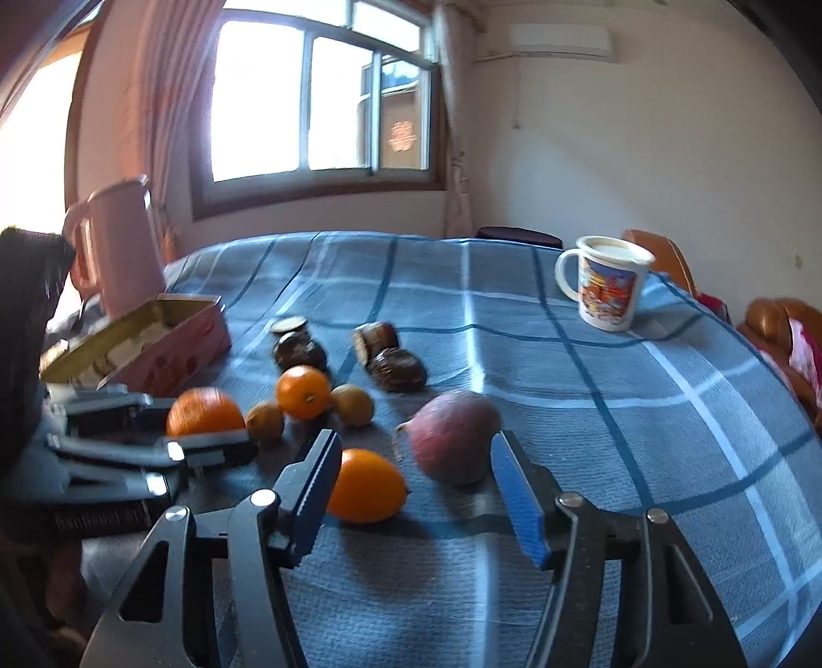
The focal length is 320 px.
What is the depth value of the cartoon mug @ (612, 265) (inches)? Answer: It's about 11.1 inches away.
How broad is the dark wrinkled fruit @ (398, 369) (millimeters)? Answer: Somewhere near 43 millimeters.
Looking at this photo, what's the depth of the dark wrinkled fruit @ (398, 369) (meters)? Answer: 0.218 meters.
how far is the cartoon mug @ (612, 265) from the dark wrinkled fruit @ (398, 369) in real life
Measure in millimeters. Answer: The distance is about 256 millimeters.
